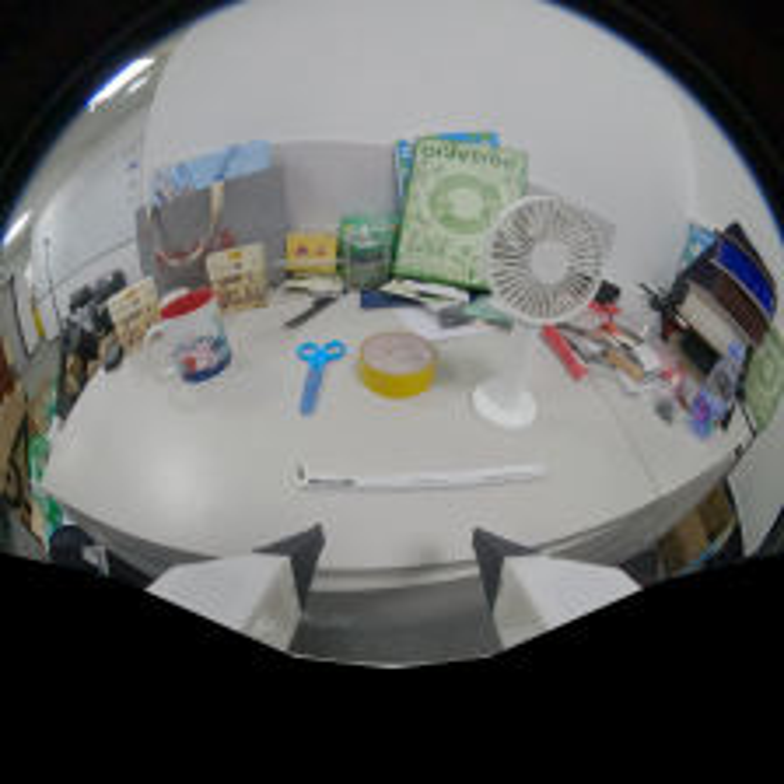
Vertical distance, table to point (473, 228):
0.130 meters
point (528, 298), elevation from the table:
0.128 meters
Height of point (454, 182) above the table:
0.208 meters
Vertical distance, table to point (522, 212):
0.197 meters
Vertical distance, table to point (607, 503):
0.000 meters
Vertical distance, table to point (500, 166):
0.254 meters
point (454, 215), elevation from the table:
0.146 meters
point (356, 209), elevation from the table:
0.136 meters
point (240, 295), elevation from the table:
0.032 meters
